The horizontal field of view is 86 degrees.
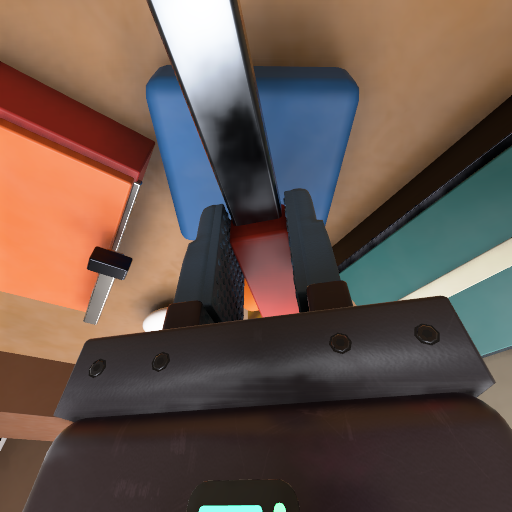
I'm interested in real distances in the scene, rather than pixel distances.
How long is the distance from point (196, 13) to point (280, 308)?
0.13 meters

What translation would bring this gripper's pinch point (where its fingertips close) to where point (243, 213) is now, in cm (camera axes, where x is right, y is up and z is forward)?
(-0.8, 0.5, -1.6)

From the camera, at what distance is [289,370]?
0.193ft

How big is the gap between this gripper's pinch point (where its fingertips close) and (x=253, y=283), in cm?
2.8

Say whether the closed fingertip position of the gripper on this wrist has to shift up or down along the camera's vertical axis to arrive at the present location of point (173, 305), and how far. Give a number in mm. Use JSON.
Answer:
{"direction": "down", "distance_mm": 29}

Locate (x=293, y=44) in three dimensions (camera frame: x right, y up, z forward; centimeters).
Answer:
(2.8, 15.6, 20.1)

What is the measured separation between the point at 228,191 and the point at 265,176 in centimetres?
1.6

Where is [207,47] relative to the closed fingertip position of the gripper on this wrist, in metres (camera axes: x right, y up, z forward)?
(-0.016, 0.043, -0.058)

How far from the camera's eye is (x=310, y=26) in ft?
0.63

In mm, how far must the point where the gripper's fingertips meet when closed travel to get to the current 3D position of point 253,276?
24

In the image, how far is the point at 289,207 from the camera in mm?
106

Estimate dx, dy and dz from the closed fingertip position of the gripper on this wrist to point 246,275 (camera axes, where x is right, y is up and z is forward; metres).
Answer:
(-0.008, -0.023, 0.001)

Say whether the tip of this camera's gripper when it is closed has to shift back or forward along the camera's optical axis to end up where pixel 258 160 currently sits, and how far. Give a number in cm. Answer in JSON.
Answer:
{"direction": "back", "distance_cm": 3.3}

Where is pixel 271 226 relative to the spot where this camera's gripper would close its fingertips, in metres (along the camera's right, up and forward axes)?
(0.004, -0.001, -0.016)

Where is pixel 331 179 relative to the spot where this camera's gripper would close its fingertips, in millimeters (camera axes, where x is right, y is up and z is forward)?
(61, 51, 98)

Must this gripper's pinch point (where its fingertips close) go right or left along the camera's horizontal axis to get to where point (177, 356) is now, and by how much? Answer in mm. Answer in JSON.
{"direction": "left", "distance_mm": 22}

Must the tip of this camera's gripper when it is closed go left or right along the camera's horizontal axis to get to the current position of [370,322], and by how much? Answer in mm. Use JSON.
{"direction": "right", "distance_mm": 23}

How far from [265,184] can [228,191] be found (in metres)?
0.01

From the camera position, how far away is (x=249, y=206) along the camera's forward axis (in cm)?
11.2

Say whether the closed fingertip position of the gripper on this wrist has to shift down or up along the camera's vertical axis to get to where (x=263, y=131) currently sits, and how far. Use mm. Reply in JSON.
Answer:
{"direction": "up", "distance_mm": 28}
